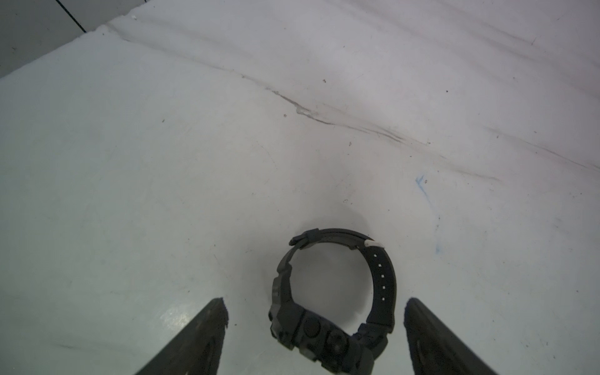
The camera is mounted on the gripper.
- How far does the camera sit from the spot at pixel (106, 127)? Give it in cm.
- 13.3 centimetres
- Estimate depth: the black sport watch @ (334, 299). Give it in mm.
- 142 millimetres
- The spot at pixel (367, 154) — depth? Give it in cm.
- 16.9 centimetres
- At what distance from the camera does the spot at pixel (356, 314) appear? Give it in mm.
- 144 millimetres
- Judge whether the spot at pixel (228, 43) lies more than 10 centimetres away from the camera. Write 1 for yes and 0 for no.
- 1
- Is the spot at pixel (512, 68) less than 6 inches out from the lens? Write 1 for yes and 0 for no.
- 0
